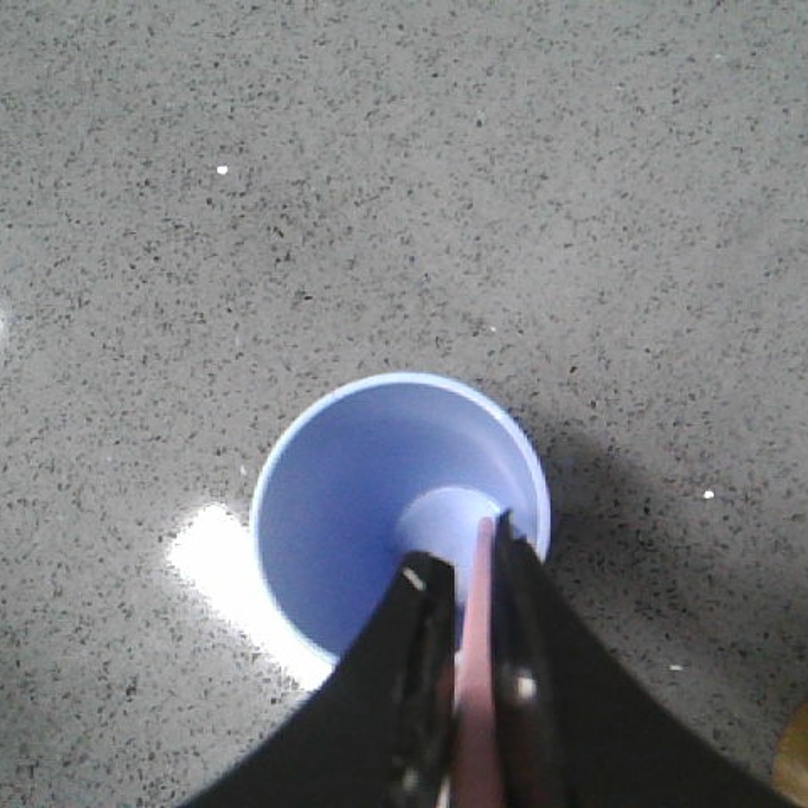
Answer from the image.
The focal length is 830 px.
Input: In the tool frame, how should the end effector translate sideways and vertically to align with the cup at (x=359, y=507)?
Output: left by 3.6 centimetres, down by 6.5 centimetres
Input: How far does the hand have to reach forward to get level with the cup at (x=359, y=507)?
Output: ~14.7 centimetres
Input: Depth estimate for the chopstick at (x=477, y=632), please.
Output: ~10.4 centimetres
